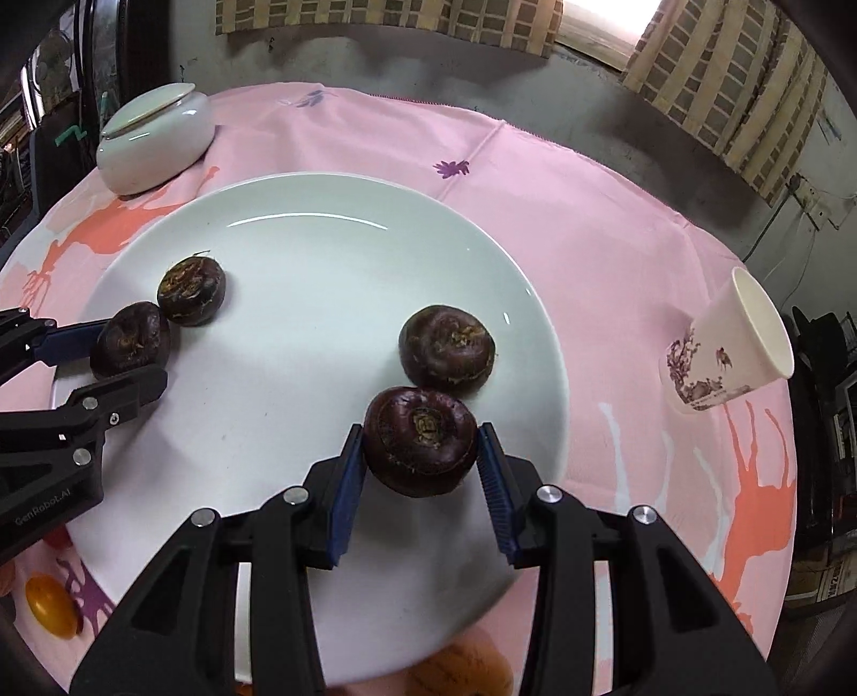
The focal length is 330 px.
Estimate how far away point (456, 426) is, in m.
0.115
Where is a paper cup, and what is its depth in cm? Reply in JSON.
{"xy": [703, 365], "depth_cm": 13.8}
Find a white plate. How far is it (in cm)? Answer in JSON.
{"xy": [328, 262], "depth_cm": 17.3}
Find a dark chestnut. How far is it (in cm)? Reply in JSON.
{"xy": [421, 443], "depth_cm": 10.9}
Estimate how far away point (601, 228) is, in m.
0.234
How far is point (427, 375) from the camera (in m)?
0.134
